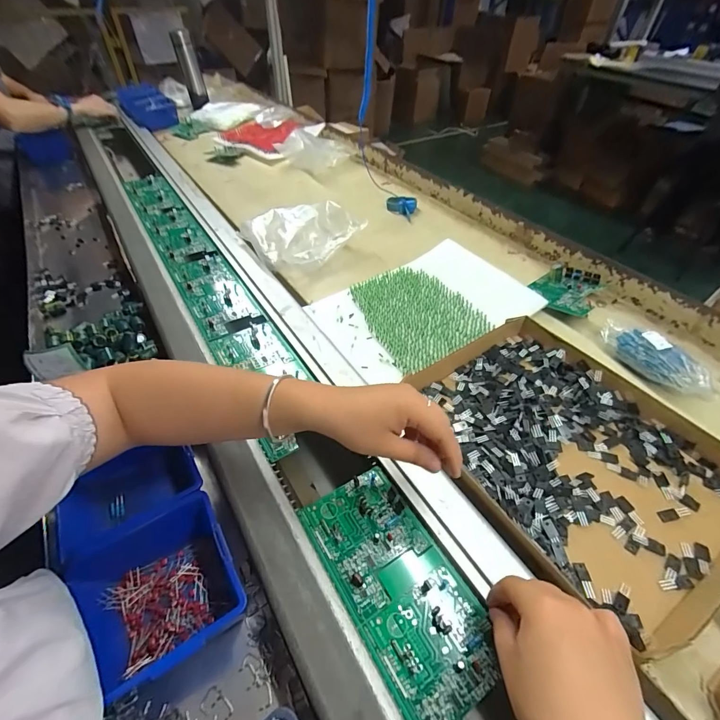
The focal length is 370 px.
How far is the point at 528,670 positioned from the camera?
0.21 m

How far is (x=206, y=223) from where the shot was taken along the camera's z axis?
2.567 feet

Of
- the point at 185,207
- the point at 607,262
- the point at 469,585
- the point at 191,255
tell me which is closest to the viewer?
the point at 469,585

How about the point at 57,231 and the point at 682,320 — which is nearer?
the point at 682,320

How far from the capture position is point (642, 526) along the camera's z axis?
1.139 feet

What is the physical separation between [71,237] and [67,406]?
0.80m

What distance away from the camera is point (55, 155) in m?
1.21

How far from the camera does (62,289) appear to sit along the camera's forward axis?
700 millimetres

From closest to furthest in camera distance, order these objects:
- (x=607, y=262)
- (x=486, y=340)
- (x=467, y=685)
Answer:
(x=467, y=685) < (x=486, y=340) < (x=607, y=262)

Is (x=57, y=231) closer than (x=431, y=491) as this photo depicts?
No

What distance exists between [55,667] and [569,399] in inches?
19.77

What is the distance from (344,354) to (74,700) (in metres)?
0.38

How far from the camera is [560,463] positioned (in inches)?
15.34

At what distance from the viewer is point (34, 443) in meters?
0.24

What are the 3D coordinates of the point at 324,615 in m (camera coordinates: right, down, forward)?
(-0.027, 0.200, 0.288)

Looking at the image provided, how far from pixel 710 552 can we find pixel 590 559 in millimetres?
108

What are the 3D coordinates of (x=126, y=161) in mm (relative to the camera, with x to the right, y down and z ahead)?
(-892, -758, 1435)

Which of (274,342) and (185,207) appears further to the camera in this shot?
(185,207)

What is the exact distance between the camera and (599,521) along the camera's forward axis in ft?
1.16

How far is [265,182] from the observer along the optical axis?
3.371 ft

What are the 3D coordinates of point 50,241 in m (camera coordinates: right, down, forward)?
(-0.707, -0.269, 0.854)

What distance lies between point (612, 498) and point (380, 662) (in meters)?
0.27

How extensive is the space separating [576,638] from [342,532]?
19.3cm
